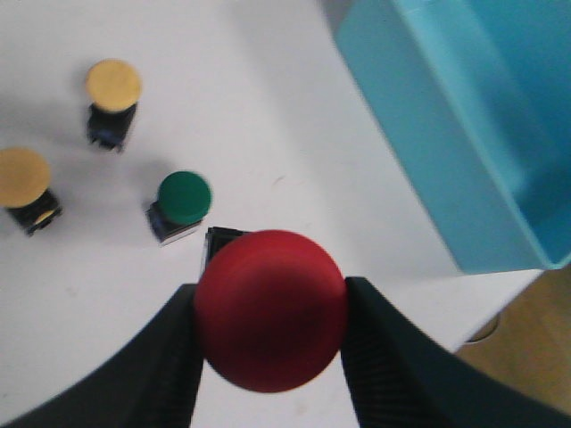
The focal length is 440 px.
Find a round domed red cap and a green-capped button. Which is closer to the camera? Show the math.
Round domed red cap: at (270, 299), depth ≈ 9.9 cm
Green-capped button: at (185, 195), depth ≈ 32.0 cm
Depths: 9.9 < 32.0
Answer: round domed red cap
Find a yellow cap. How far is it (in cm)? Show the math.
Position in the image: (111, 82)
Endpoints: (102, 62), (125, 109)
Size in pixels = √((125 − 102)² + (109 − 62)²) = 52 px
True size ≈ 3.8 cm
Distance = focal length × true size ÷ size in pixels = 440 × 3.8 ÷ 52 = 32.2 cm
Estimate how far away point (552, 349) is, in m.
1.435
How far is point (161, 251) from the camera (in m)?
0.378
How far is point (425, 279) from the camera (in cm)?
45.4
